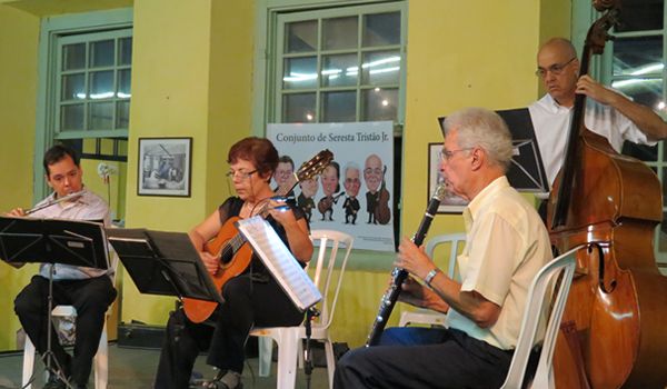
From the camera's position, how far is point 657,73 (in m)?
3.79

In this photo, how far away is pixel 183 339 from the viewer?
284cm

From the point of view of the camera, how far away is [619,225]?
88.0 inches

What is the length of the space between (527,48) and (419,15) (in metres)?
0.64

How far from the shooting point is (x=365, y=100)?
4.47m

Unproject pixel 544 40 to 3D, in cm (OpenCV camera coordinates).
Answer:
(111, -81, 377)

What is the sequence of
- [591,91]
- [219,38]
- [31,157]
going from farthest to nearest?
1. [31,157]
2. [219,38]
3. [591,91]

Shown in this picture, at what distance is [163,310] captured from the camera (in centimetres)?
462

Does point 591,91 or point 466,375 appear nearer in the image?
point 466,375

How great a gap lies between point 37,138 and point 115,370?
7.93 ft

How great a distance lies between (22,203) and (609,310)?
15.2 feet

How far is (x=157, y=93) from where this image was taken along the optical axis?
467cm

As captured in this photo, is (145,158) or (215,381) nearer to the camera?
(215,381)

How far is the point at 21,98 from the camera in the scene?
546 cm

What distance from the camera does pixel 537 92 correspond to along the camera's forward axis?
371 centimetres

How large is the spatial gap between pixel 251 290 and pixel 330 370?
0.65 metres

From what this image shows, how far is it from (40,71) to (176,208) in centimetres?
190

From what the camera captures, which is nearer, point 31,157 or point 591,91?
point 591,91

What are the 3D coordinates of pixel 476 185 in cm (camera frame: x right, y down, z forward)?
(40, -3, 198)

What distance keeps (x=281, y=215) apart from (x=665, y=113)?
2195mm

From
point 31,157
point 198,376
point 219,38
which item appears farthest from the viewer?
point 31,157

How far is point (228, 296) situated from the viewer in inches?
108

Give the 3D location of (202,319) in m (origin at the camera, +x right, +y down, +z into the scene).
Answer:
(-0.51, 0.49, 2.79)
